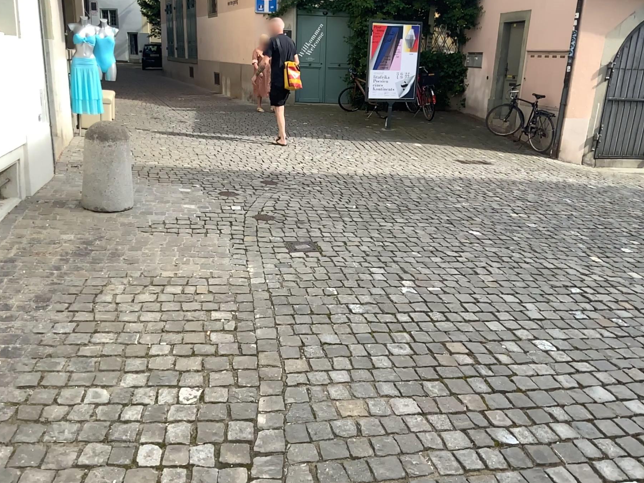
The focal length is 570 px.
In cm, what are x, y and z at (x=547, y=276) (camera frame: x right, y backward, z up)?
(160, -406, -25)

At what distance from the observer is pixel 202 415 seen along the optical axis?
2175mm

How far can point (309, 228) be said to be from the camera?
15.2ft

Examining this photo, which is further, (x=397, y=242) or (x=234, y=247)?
(x=397, y=242)

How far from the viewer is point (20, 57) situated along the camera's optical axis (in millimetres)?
4375

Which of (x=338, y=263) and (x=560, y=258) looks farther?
(x=560, y=258)

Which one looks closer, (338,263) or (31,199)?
(338,263)

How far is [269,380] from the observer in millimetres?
2438

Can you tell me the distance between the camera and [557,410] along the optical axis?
2444 mm

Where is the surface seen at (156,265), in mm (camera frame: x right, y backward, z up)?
(-1035, -3554, -154)

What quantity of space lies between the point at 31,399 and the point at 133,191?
2813 millimetres

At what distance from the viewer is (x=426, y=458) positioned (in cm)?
207

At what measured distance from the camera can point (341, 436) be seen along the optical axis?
7.00 feet

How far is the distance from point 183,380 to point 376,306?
1268 millimetres

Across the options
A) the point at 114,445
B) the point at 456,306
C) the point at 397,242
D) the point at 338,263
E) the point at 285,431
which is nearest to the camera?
the point at 114,445

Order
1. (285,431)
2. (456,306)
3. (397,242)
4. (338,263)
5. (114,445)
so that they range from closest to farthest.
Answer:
(114,445), (285,431), (456,306), (338,263), (397,242)

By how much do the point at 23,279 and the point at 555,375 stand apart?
2849 millimetres

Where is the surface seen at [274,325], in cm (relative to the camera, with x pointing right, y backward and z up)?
(-24, -293, -43)

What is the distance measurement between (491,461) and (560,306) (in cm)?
174

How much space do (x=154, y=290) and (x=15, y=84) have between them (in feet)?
7.48

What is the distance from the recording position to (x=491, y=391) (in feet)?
8.28

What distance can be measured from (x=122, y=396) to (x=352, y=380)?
954mm

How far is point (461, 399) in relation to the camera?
2.44 m
